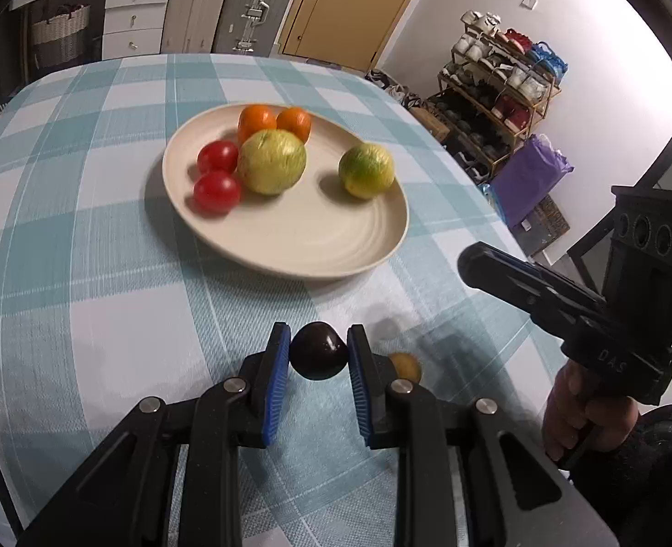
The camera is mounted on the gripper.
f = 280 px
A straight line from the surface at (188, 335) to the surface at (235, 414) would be 10.3 cm long.
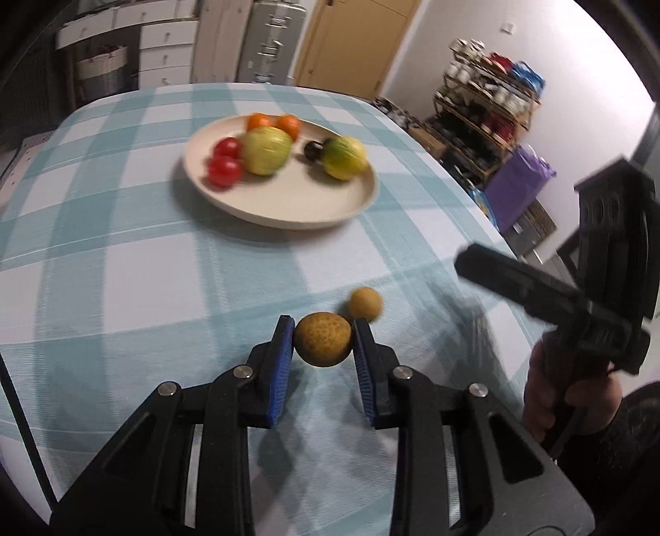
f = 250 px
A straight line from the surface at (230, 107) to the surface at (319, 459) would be 50.5 cm long.
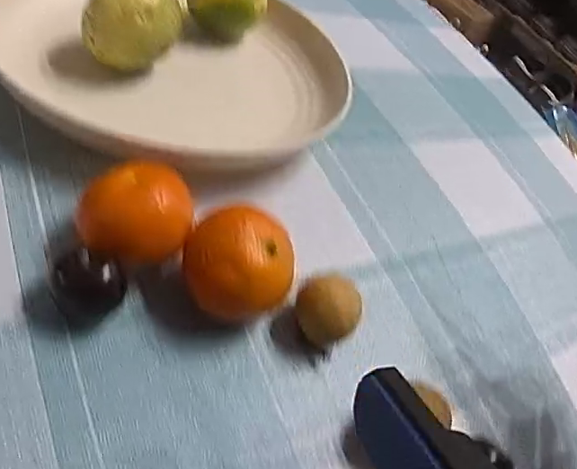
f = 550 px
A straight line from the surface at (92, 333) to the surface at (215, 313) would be 4.8 cm long.
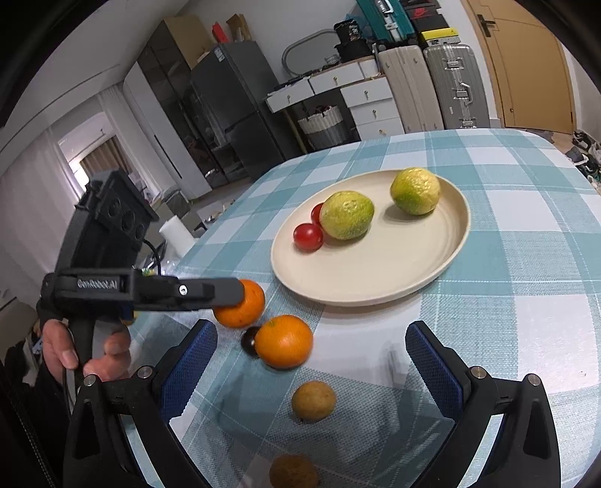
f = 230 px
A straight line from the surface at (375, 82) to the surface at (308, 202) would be 151.3 cm long.
